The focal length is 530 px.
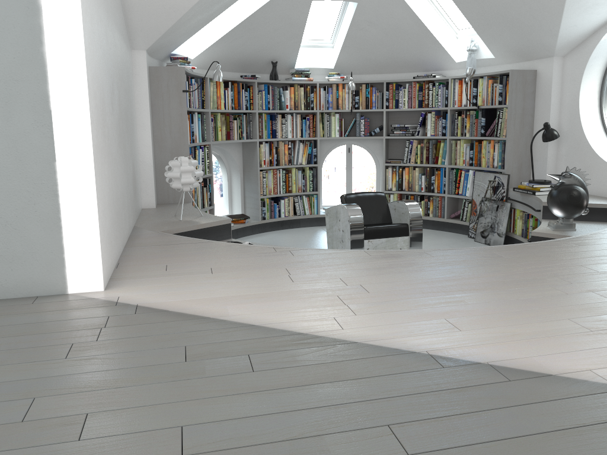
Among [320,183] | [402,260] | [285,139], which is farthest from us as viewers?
[320,183]

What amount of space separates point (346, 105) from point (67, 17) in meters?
5.38

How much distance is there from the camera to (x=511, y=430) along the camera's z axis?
1.36m

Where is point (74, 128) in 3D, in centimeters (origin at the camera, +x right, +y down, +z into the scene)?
(-105, -38, 241)

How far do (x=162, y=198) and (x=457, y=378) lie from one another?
167 inches

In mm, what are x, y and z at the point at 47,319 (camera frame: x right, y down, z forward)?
(-1066, 449, 2186)

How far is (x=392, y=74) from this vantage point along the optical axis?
24.8ft

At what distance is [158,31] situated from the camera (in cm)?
458

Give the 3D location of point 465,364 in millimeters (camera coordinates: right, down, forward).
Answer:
(531, 503, 1728)

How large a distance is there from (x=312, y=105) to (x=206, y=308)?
5429 millimetres

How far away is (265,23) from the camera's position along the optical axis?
20.7ft

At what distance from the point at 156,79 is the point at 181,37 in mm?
538

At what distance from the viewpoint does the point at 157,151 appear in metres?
5.28

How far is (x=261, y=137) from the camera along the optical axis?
23.5ft

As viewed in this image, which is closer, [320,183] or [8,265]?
[8,265]

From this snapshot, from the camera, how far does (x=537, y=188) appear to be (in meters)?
5.61

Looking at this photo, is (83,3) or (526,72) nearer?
(83,3)

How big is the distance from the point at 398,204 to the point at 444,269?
111 inches

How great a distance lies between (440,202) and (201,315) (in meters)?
5.52

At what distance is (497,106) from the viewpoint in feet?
20.6

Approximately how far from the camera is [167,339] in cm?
196

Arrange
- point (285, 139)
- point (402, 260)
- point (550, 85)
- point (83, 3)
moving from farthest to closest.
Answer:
1. point (285, 139)
2. point (550, 85)
3. point (402, 260)
4. point (83, 3)

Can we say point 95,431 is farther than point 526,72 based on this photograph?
No
